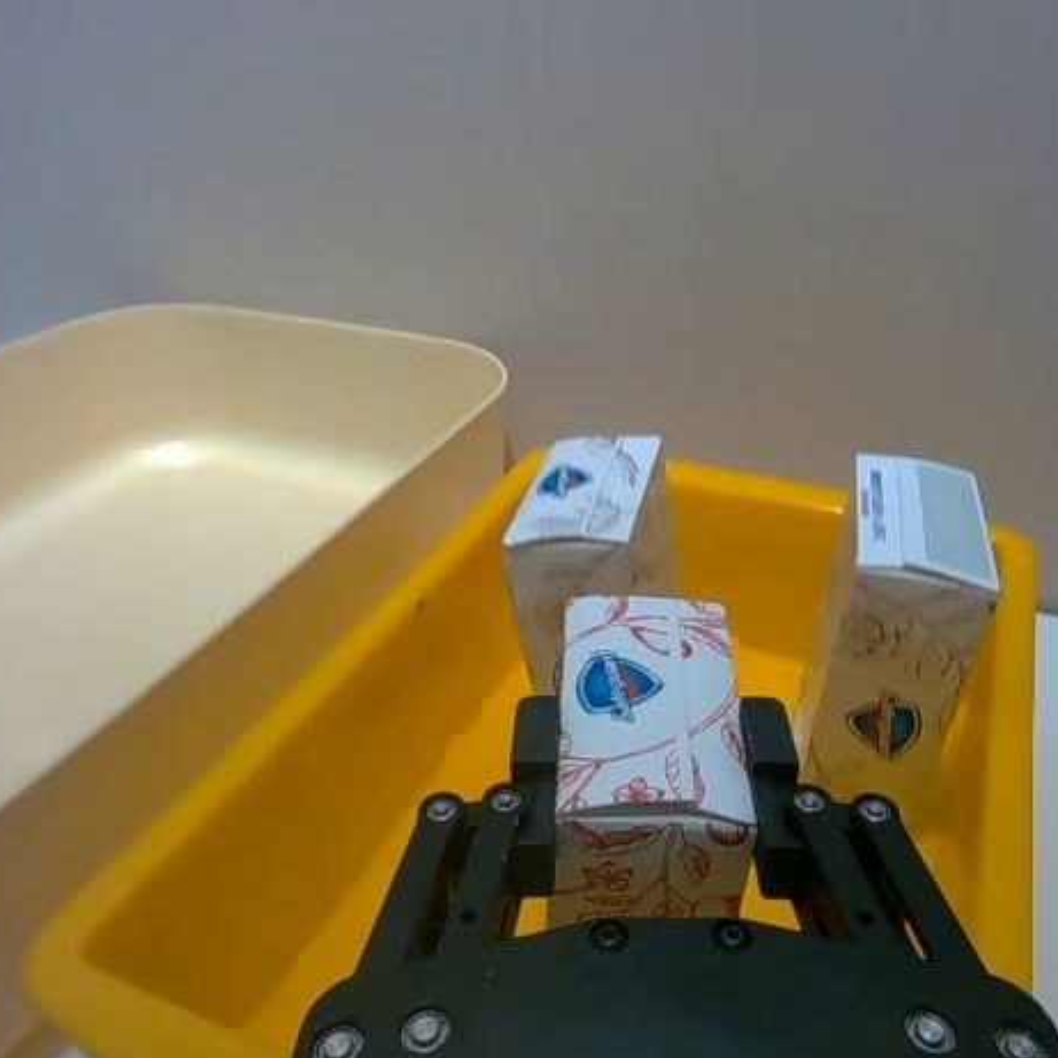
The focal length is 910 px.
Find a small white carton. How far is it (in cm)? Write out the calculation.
Pixel: (655, 804)
Endpoints: (559, 758), (747, 768)
Apparent span = √((747 − 559)² + (768 − 758)²) = 188 px
Physical span ≈ 3.3 cm
Depth = focal length × physical span / apparent span = 910 × 3.3 / 188 = 16.0 cm
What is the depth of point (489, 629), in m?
0.319
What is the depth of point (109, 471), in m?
0.466
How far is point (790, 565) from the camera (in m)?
0.324
